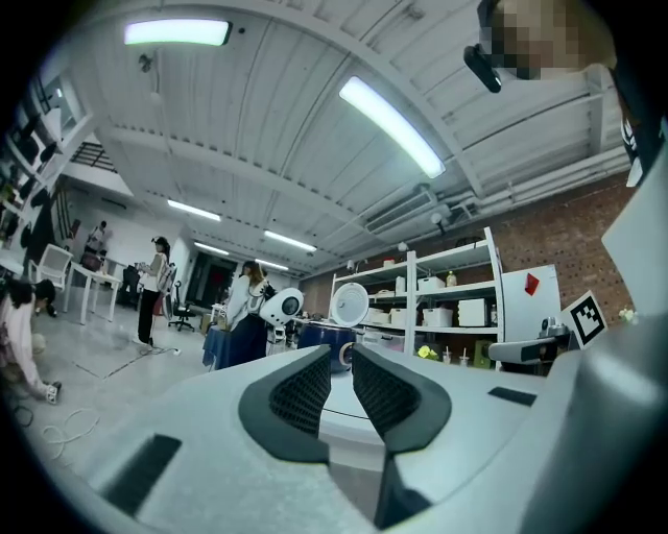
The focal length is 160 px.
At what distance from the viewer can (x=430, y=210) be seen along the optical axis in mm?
1984

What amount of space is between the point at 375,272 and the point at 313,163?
73.48 inches

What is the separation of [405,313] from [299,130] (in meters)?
2.527

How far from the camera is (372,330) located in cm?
225.5

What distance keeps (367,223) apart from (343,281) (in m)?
1.330

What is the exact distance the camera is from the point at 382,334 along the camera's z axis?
1931 millimetres

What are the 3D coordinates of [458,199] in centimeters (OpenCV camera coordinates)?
(158.0, -91.7, 175.7)

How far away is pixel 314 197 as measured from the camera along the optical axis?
7.800 feet

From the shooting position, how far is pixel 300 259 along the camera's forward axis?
18.048 feet

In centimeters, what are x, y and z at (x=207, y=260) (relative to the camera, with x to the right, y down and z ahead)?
(-511.9, -27.5, 496.9)

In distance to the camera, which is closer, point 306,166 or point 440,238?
point 306,166

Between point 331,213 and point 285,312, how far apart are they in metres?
1.805

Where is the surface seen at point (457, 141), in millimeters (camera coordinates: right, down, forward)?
(1247, -1361, 1195)

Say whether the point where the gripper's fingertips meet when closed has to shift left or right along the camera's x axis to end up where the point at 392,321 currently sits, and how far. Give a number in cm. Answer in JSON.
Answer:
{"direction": "right", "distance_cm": 68.0}

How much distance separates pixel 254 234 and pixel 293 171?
261.9 centimetres

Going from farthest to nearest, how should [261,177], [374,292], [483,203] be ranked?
[374,292] → [261,177] → [483,203]

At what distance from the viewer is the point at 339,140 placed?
1513mm

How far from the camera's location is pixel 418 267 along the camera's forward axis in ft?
6.772

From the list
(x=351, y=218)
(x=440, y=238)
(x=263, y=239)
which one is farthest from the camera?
(x=263, y=239)

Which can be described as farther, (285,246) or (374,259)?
(285,246)

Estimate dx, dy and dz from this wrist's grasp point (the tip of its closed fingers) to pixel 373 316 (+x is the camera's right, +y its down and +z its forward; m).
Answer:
(0.444, 0.653, 2.080)

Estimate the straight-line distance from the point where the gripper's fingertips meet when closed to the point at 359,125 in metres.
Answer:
1.960

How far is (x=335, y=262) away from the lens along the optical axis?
504.6 centimetres

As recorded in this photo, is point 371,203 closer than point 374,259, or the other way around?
point 371,203

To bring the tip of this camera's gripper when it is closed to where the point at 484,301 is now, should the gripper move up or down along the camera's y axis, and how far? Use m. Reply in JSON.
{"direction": "down", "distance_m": 0.274}

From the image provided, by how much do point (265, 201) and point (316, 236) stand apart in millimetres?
1473

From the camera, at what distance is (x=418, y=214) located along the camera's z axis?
2.142 m
